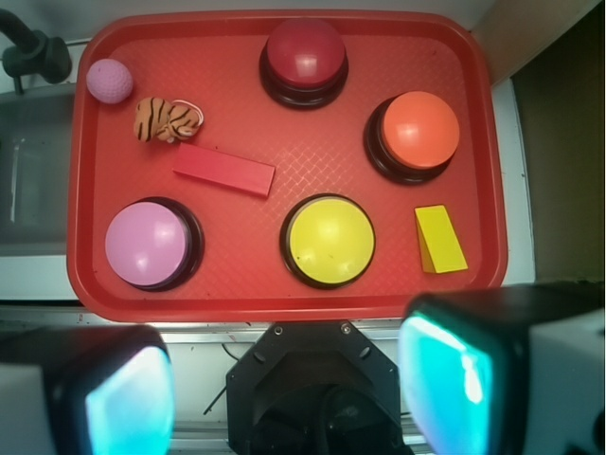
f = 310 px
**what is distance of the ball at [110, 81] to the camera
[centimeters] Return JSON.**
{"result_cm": 26.6}

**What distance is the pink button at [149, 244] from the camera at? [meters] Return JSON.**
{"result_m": 0.257}

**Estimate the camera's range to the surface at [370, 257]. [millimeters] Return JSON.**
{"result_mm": 266}

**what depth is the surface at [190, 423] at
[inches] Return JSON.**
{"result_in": 11.1}

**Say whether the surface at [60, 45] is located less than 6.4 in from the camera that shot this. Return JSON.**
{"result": false}

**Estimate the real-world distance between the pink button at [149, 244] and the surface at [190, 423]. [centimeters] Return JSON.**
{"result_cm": 17.2}

